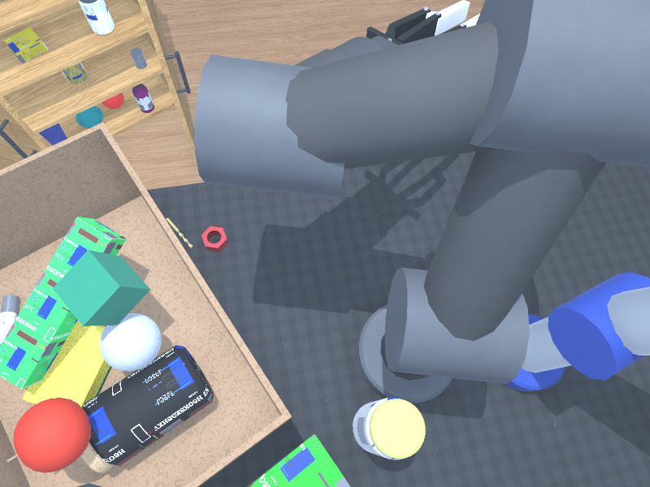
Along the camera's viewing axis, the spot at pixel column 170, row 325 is 61.9 centimeters out.
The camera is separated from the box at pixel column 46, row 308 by 51.2 centimeters.
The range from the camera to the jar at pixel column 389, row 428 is 46.9 centimeters.
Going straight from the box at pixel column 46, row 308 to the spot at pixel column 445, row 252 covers 44.2 centimeters.
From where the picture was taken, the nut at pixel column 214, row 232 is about 66.8 centimeters away.
